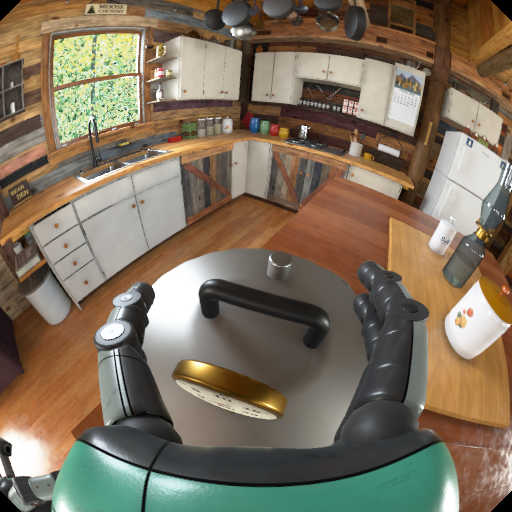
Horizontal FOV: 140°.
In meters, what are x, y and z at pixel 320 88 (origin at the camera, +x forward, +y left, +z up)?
(2.035, -0.846, 2.196)

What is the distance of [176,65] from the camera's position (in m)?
1.348

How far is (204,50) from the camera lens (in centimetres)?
140.8

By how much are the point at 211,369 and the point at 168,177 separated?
1915 millimetres

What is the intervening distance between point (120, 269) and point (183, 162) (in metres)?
1.126

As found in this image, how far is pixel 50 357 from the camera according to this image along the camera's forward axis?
92.0cm

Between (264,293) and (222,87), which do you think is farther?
(222,87)

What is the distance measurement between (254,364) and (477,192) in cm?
239.0

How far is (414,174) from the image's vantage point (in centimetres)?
187.5

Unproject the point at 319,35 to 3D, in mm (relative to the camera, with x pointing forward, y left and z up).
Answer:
(1425, -769, 2670)

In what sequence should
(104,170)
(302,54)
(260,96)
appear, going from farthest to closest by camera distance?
(260,96) → (302,54) → (104,170)

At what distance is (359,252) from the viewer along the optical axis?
64.6cm

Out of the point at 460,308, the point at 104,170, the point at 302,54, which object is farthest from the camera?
the point at 302,54

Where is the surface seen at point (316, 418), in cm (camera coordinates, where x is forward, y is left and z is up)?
(11.7, -4.4, -11.9)

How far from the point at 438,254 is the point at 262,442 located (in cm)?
95.5

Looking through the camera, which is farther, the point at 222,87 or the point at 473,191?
the point at 222,87

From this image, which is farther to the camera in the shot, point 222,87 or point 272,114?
point 272,114

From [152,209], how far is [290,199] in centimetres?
167.3

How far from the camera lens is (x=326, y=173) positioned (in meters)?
2.147

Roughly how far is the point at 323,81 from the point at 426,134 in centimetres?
137.0

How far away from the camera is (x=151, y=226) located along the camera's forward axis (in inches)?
68.18

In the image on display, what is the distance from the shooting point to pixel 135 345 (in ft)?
0.238

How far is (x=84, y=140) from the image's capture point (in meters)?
1.183
